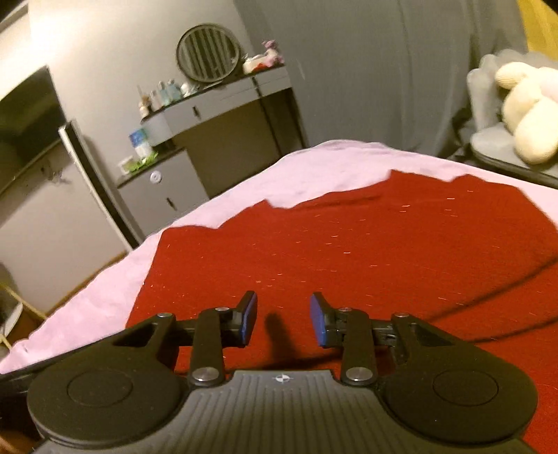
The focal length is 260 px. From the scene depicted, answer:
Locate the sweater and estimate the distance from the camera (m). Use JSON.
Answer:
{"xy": [349, 244], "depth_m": 0.247}

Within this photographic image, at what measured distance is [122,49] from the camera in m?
1.03

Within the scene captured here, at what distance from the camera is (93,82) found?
101.0 cm

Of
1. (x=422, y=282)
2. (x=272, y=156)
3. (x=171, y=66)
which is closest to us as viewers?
(x=422, y=282)

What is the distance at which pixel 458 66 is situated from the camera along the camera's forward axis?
620 mm

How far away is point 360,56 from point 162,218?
1.24 m

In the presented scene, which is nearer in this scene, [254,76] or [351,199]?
[351,199]

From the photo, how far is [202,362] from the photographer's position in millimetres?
61

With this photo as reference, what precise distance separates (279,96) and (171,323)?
181.8cm

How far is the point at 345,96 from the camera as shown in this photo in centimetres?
115.2

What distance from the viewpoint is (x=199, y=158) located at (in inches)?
62.04

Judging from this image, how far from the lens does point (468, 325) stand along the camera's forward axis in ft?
0.45

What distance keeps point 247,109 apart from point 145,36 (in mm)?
916

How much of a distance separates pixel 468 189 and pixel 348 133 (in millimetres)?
1179

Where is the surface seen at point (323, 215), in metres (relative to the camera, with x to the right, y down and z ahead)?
(0.045, -0.023, 0.297)

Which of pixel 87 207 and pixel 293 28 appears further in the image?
pixel 87 207

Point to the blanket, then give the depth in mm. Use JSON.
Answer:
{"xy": [105, 297], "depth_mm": 329}

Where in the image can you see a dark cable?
(506, 290)

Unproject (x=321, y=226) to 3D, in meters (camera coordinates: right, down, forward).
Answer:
(0.041, -0.010, 0.282)

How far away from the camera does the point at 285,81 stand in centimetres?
137.4
